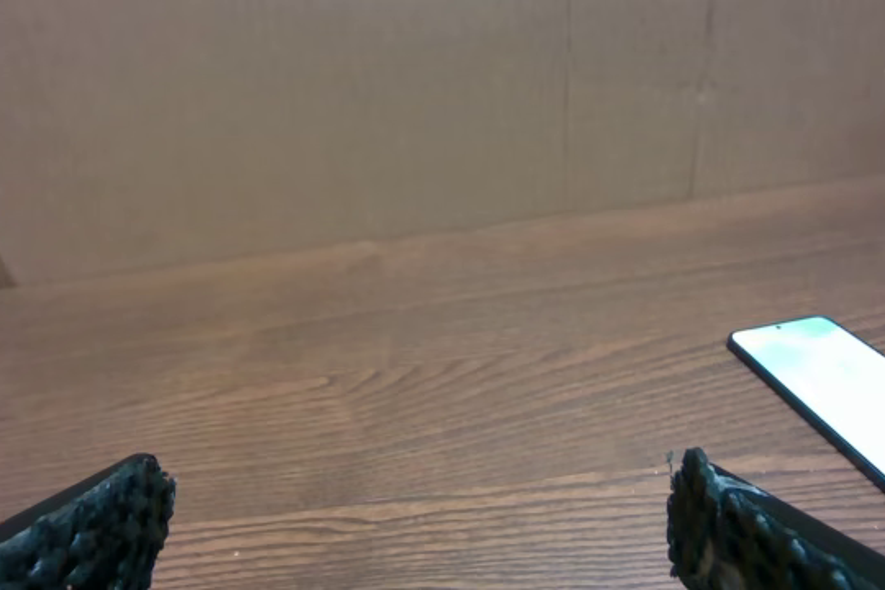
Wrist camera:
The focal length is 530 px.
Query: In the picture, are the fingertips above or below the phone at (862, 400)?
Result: below
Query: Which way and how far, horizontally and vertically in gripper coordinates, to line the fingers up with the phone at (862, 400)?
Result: right: 25.7 cm; down: 11.9 cm
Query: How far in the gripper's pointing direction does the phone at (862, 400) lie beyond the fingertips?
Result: around 18.1 cm
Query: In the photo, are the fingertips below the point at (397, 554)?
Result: no
